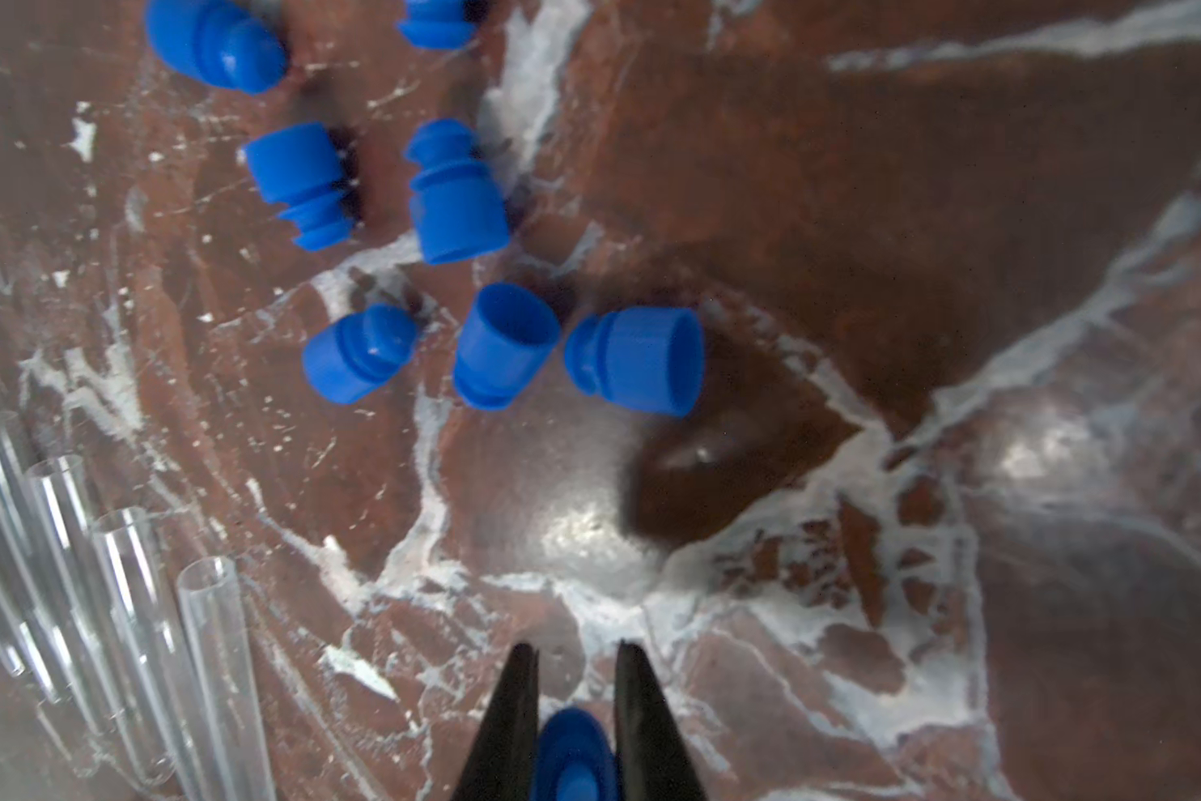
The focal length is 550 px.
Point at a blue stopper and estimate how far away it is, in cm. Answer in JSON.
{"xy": [636, 349], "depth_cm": 8.1}
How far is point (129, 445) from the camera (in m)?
0.183
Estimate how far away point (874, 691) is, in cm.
9.7
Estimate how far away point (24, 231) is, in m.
0.171
